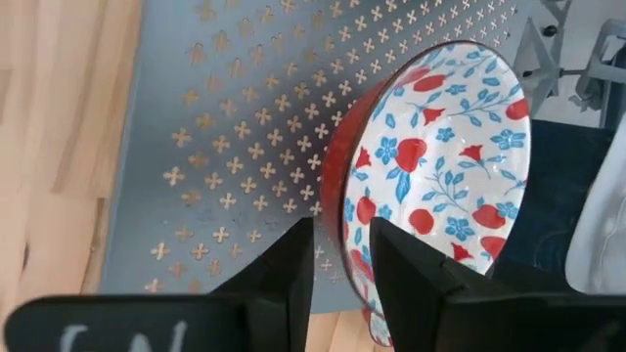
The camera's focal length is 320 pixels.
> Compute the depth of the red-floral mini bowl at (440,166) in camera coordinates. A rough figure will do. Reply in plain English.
181 millimeters or so.
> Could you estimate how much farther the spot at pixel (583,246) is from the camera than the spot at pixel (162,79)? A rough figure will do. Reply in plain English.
546 millimeters farther.
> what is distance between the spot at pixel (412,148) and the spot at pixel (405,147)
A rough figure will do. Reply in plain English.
Just about 5 millimeters.
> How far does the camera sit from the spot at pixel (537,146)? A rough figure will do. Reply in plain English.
Its depth is about 716 millimeters.
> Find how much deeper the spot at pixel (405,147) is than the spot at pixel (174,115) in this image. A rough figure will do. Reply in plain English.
By about 55 millimeters.
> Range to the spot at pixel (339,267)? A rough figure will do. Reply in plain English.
I'd say 185 millimeters.
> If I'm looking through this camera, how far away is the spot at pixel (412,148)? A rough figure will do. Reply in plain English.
I'd estimate 178 millimeters.
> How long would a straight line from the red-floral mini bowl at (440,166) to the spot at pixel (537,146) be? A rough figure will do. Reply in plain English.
Close to 692 millimeters.
